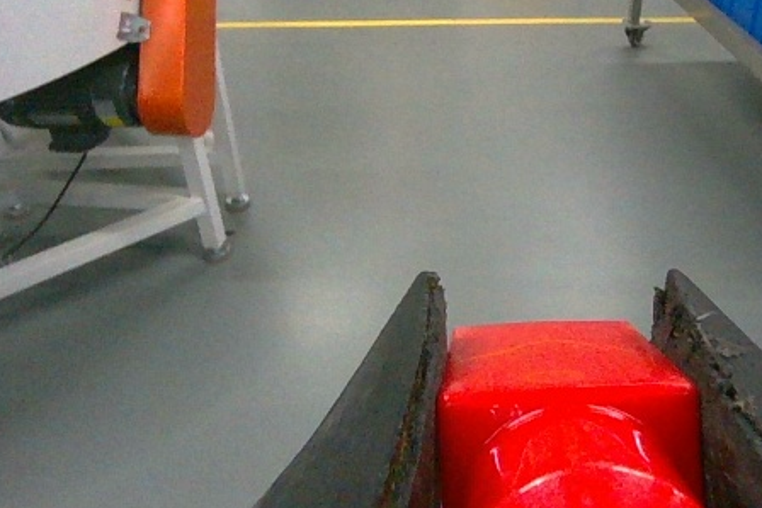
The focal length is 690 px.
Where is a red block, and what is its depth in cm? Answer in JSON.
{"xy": [568, 420], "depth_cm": 7.8}
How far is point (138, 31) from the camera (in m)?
1.22
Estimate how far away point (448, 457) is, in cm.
8.1
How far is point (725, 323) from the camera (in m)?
0.08
